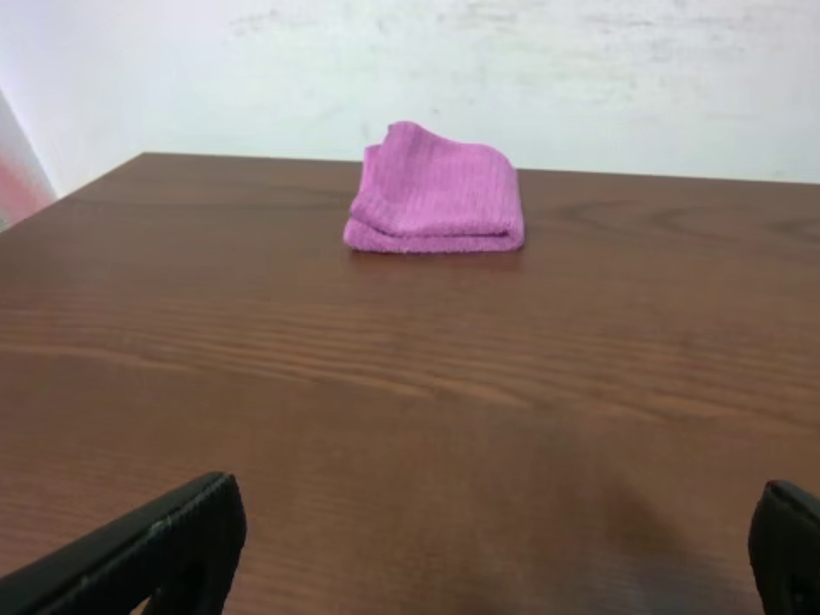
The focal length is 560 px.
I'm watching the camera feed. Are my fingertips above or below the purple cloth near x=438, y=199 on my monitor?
Below
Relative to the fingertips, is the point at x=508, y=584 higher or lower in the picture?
Lower
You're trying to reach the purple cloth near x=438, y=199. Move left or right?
Left
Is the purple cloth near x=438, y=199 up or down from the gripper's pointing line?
Down
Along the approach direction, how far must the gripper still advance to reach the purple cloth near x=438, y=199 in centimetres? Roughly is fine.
41 cm
